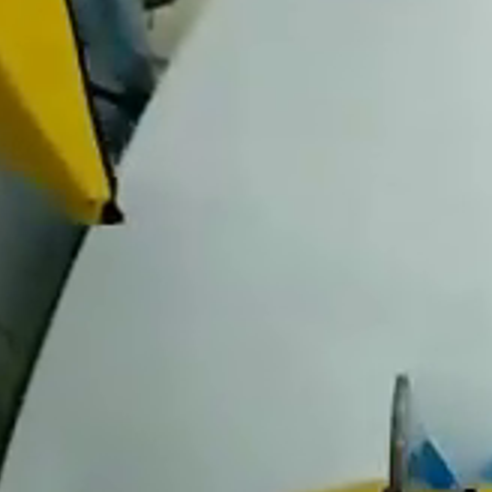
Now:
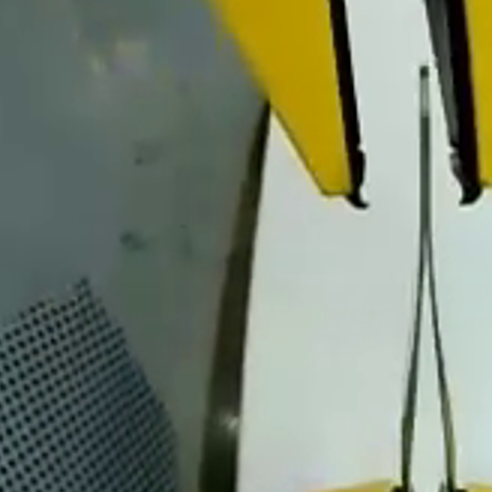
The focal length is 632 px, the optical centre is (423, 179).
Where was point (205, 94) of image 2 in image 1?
[16, 198]
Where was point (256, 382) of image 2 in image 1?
out of view
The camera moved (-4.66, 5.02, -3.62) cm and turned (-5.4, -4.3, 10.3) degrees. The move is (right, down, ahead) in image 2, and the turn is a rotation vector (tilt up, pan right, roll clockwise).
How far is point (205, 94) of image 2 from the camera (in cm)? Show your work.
In image 1: (16, 198)
Lens distortion: too large to triangulate
Estimated depth ≈ 25.7 cm
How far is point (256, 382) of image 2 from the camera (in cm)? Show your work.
In image 1: out of view, so can't triangulate
Estimated depth ≈ 19.6 cm
